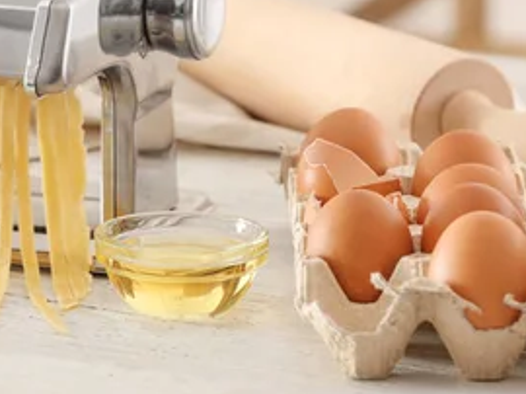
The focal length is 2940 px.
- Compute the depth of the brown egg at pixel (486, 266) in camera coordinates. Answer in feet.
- Approximately 3.8 feet.
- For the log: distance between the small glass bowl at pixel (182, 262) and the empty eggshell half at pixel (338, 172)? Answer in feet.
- Approximately 0.3 feet.
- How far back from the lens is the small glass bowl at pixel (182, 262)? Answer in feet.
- Approximately 4.0 feet.
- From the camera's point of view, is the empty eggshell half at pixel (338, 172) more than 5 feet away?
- Nope.
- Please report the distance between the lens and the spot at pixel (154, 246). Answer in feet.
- Approximately 4.1 feet.
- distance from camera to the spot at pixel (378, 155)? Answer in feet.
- Approximately 4.3 feet.
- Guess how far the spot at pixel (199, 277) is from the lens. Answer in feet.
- Approximately 4.0 feet.
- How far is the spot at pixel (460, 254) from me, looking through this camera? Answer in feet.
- Approximately 3.8 feet.
